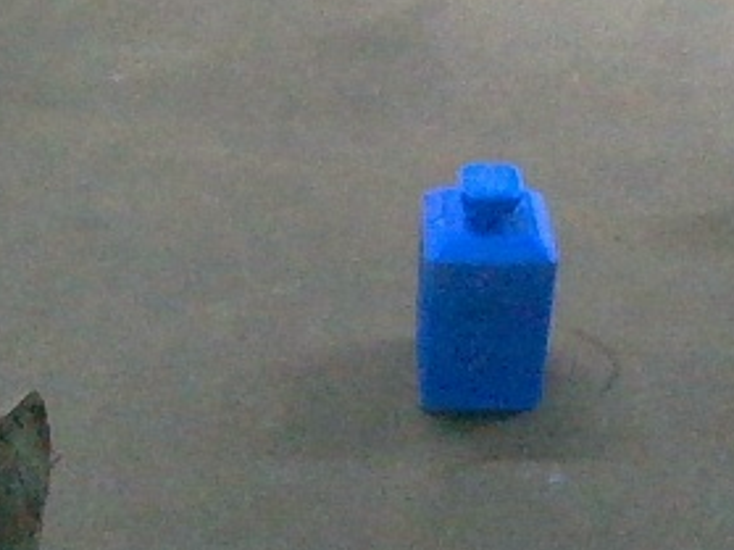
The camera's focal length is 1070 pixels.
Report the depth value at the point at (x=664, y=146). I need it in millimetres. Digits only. 588
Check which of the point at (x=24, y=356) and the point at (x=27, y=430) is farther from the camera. point at (x=24, y=356)
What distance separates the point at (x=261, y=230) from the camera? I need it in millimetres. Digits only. 515
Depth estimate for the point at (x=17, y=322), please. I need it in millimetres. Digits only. 453
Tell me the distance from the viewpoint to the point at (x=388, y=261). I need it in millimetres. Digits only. 492
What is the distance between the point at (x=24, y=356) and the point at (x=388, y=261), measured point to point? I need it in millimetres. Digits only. 163
